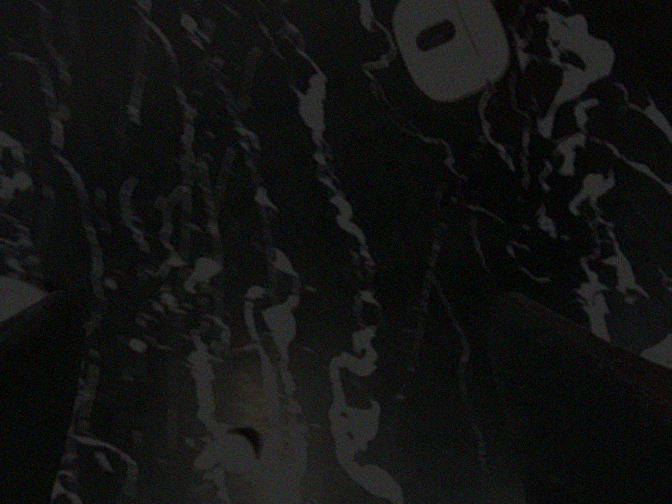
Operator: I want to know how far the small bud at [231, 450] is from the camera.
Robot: 352 mm
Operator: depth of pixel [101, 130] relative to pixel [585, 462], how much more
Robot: 278 mm
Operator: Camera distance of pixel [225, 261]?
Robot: 363 mm
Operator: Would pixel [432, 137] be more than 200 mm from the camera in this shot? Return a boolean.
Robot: True
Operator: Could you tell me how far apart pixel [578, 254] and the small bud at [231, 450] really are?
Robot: 187 mm
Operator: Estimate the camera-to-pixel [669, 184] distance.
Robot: 317 mm
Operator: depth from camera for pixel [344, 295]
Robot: 349 mm
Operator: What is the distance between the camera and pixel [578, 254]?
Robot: 325 mm
